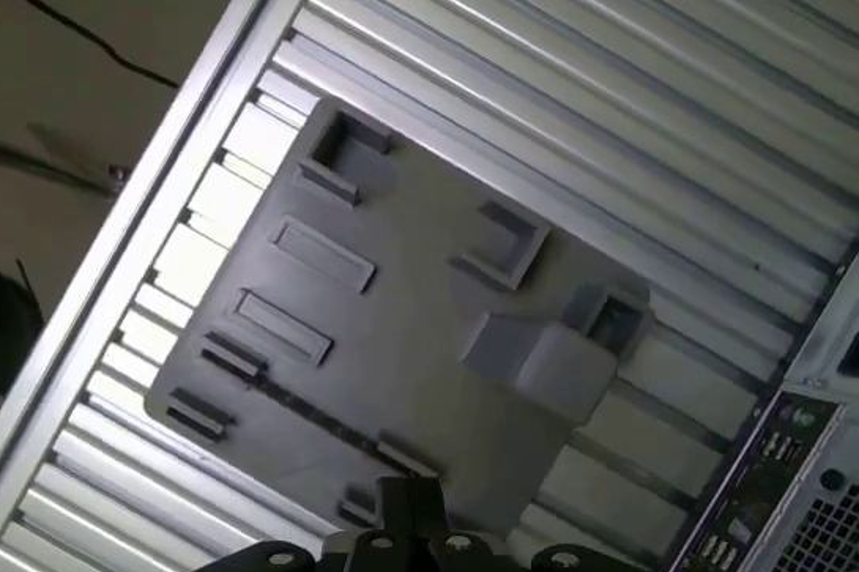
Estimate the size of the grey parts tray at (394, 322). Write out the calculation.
True size ≈ 21.5 cm
Edge pixels: (234, 250), (564, 445)
Size in pixels = √((564 - 234)² + (445 - 250)²) = 383 px
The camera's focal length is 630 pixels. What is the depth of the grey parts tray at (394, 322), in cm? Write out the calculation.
Depth = focal length · true size / size in pixels = 630 · 21.5 / 383 = 35.4 cm
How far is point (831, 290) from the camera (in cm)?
35.0
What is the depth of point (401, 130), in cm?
35.2
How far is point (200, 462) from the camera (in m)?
0.36
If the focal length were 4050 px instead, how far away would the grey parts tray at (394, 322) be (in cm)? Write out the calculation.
Depth = focal length · true size / size in pixels = 4050 · 21.5 / 383 = 227.3 cm
